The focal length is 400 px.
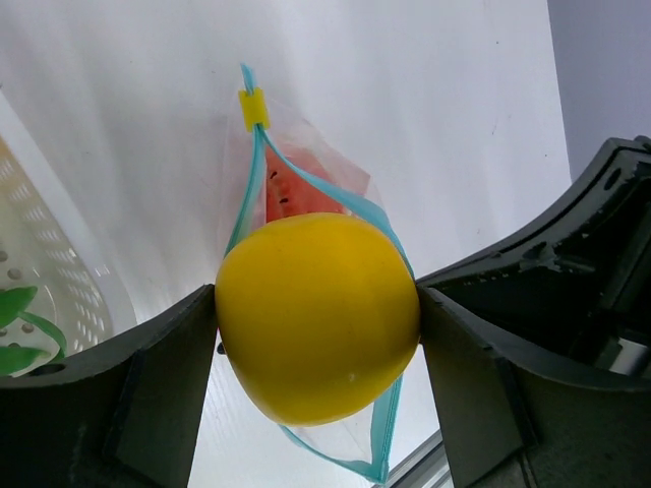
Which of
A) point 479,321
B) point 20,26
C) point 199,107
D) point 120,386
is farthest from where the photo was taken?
point 199,107

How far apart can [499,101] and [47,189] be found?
0.484 metres

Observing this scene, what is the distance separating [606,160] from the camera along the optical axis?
13.9cm

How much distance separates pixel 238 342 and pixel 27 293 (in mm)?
154

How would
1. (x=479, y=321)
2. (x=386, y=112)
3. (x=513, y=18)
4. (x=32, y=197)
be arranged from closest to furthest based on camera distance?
(x=479, y=321) < (x=32, y=197) < (x=386, y=112) < (x=513, y=18)

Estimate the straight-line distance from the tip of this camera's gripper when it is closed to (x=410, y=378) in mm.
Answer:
294

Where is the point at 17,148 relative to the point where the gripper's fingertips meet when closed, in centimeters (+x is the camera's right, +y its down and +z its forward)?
(-12.1, -5.9, 0.7)

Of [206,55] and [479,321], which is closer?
[479,321]

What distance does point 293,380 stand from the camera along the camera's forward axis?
12.0 centimetres

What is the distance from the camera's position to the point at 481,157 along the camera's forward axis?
1.522ft

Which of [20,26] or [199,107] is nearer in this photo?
[20,26]

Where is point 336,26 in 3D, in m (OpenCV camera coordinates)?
(0.008, -0.193, 0.345)

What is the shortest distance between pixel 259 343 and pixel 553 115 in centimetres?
59.5

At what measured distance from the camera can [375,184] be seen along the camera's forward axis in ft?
1.225

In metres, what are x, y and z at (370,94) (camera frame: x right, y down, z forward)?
(0.041, -0.143, 0.368)

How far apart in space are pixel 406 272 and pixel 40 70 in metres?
0.243

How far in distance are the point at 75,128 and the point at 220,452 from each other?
0.802 ft

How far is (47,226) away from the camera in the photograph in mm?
182

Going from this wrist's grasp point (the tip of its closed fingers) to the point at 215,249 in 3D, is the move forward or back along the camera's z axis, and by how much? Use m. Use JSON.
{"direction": "forward", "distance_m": 0.140}

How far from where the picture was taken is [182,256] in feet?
0.907

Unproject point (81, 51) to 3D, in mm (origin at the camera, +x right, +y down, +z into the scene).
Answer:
(-150, -120, 240)

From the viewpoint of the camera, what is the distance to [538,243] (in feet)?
0.474

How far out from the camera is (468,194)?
0.452m

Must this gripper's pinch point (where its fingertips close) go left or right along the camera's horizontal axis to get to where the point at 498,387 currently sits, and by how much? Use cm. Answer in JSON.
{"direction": "right", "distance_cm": 3.8}

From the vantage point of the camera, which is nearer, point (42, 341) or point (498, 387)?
point (498, 387)

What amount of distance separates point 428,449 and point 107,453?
1.395 feet

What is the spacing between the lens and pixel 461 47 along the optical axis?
440 millimetres
